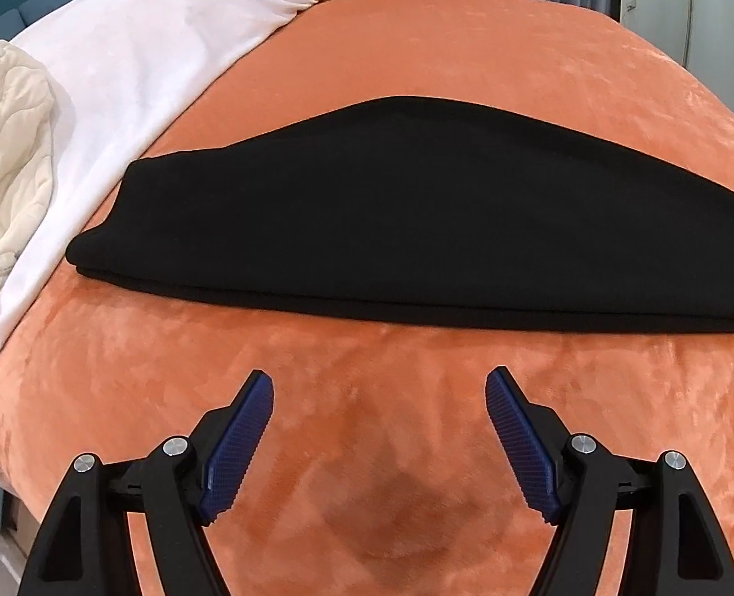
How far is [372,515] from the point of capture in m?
0.143

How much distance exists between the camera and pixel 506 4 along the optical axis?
2.516 ft

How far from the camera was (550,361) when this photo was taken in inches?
6.78

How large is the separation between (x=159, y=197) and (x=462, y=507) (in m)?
0.343

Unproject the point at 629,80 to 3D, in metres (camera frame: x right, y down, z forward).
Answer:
(0.460, -0.380, 0.392)

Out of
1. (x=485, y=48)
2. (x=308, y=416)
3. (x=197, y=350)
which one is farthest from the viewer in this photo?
(x=485, y=48)

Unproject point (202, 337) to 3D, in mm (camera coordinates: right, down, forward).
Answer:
(-110, 27, 215)

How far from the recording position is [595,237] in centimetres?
19.1

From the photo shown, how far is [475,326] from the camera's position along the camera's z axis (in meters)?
0.189

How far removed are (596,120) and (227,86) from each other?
0.598 meters

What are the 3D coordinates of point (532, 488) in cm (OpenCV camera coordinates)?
(4.1, 4.9, 7.2)

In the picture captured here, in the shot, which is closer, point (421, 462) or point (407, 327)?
point (421, 462)

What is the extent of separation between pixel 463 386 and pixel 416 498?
6.3cm

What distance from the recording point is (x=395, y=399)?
0.578 feet

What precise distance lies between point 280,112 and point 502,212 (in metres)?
0.331

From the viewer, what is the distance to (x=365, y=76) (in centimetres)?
43.5

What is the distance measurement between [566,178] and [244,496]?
0.294 m

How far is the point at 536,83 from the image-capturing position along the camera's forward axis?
37.9 centimetres

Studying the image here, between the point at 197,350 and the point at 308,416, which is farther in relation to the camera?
the point at 197,350

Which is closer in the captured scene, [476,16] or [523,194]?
[523,194]

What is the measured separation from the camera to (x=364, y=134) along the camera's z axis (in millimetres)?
272

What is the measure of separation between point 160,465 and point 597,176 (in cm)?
30.2

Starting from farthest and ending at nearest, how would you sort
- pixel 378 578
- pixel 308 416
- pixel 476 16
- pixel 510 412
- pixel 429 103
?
pixel 476 16 > pixel 429 103 > pixel 308 416 > pixel 378 578 > pixel 510 412
